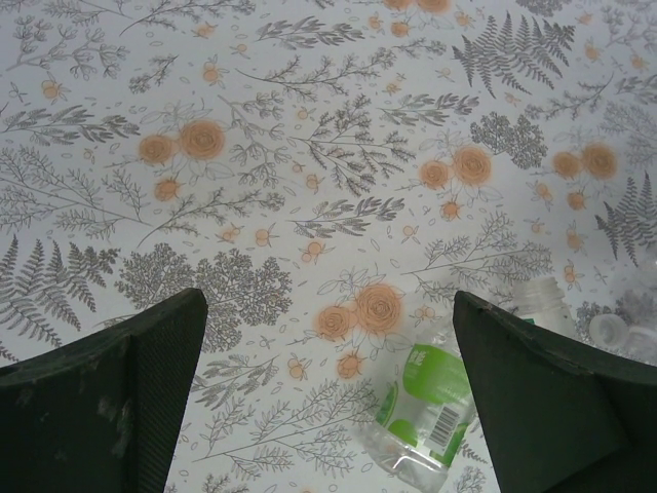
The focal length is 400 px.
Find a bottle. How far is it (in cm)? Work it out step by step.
Pixel: (414, 437)
Edge pixels: (397, 381), (469, 422)
Apparent size = √((469 − 397)² + (422 − 381)²) = 83 px
Physical size ≈ 6.0 cm
Depth = focal length × physical size / apparent size = 400 × 6.0 / 83 = 28.9 cm
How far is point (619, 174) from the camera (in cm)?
42.4
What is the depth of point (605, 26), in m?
0.461
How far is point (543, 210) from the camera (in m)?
0.403
